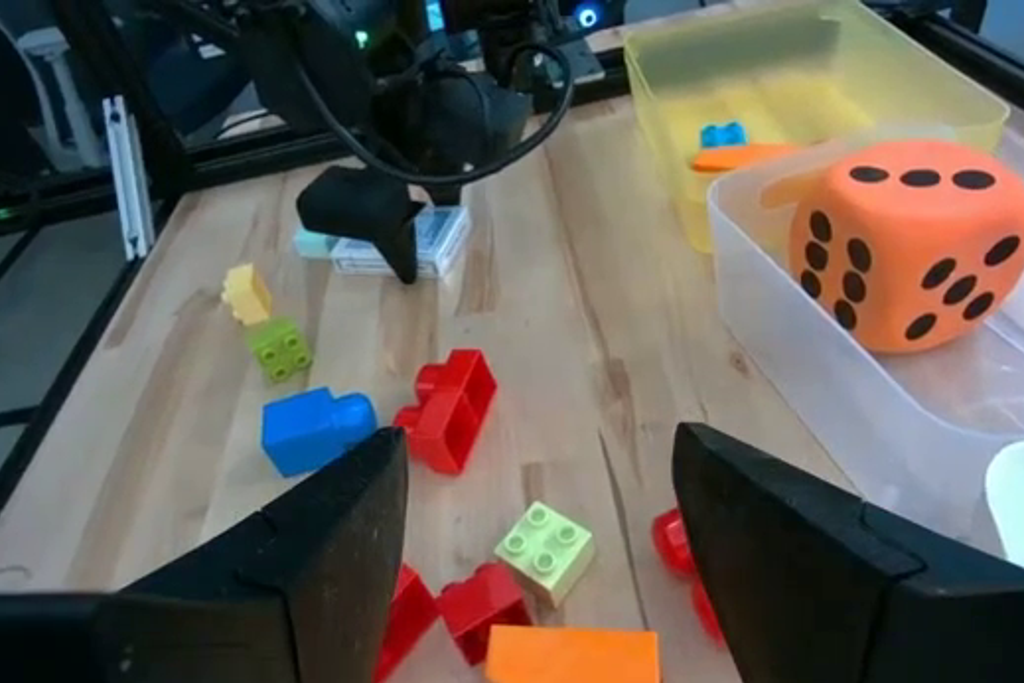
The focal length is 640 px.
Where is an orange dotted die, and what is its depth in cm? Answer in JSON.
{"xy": [916, 226], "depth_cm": 28.3}
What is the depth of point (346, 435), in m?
0.352
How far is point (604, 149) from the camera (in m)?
0.558
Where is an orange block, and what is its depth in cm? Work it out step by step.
Pixel: (565, 670)
Endpoints: (486, 668), (658, 668)
Apparent size = 658 - 486 = 172 px
True size ≈ 6.2 cm
Distance = focal length × true size / apparent size = 640 × 6.2 / 172 = 23.1 cm
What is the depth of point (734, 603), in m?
0.086
